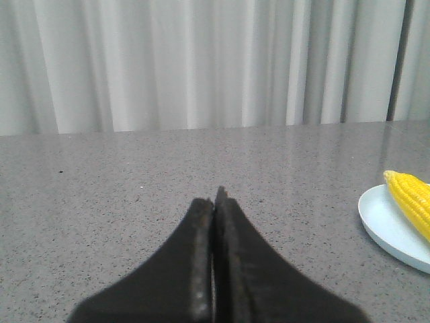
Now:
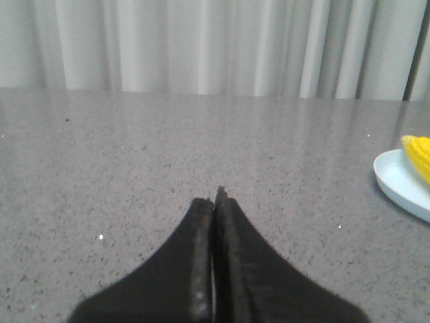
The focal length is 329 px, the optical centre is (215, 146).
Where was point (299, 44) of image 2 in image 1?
[282, 75]
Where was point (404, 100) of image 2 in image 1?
[388, 121]
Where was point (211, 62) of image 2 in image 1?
[198, 97]
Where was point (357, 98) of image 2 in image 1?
[341, 122]
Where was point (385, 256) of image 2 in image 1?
[372, 307]
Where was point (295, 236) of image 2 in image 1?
hidden
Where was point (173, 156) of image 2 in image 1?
[166, 206]
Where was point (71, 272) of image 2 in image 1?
out of view
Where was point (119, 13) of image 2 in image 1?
[106, 59]
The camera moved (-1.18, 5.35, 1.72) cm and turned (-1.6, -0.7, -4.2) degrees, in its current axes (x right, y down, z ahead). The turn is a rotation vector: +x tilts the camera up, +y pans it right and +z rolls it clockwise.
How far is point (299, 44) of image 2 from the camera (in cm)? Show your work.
In image 1: (282, 75)
Lens distortion: small
Corrected for the turn = (282, 75) rotated by (1.6, 0.7, 4.2) degrees = (292, 70)
Disparity in y = 70 - 44 = 26 px
Pixels from centre = 70 - 146 = -76 px
Depth = (focal length · move down - pixels from centre · move ahead) / disparity = (329 · 5.35 - (-76) · 1.72) / 26 = (1760.15 - (-130.72)) / 26 = 1890.87 / 26 = 72.7 cm
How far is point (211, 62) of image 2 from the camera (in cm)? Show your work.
In image 1: (198, 97)
Lens distortion: small
Corrected for the turn = (198, 97) rotated by (1.6, 0.7, 4.2) degrees = (206, 87)
Disparity in y = 87 - 62 = 25 px
Pixels from centre = 87 - 146 = -59 px
Depth = (focal length · move down - pixels from centre · move ahead) / disparity = (329 · 5.35 - (-59) · 1.72) / 25 = (1760.15 - (-101.48)) / 25 = 1861.63 / 25 = 74.5 cm
